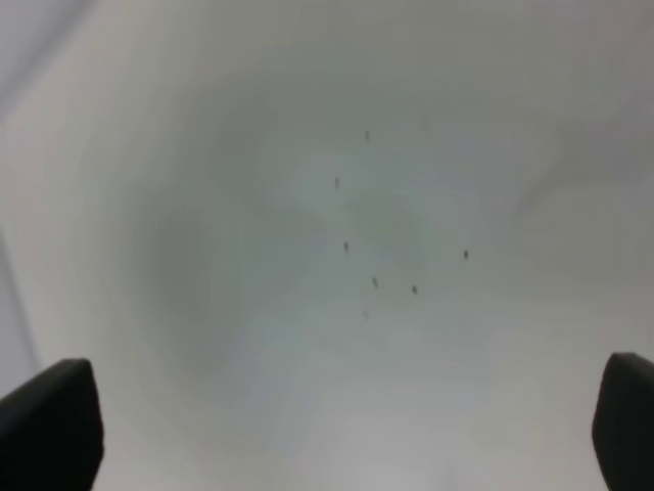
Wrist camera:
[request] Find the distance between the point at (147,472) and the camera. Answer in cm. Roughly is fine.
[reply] Roughly 39 centimeters
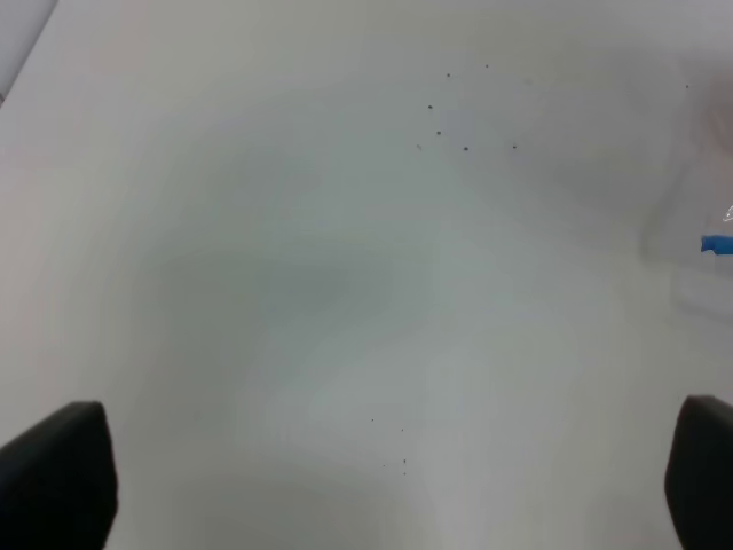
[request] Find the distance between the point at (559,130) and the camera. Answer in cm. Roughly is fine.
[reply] Roughly 49 centimeters
